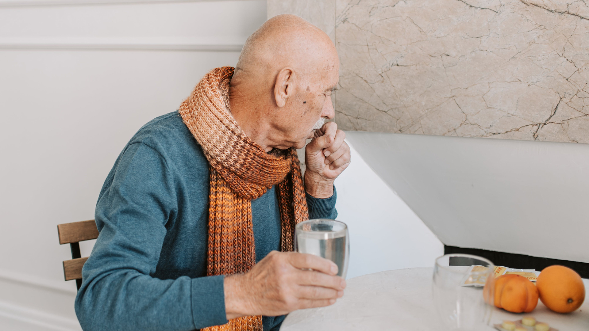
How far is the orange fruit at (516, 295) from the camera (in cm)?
90.9
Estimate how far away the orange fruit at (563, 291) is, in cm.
90.9
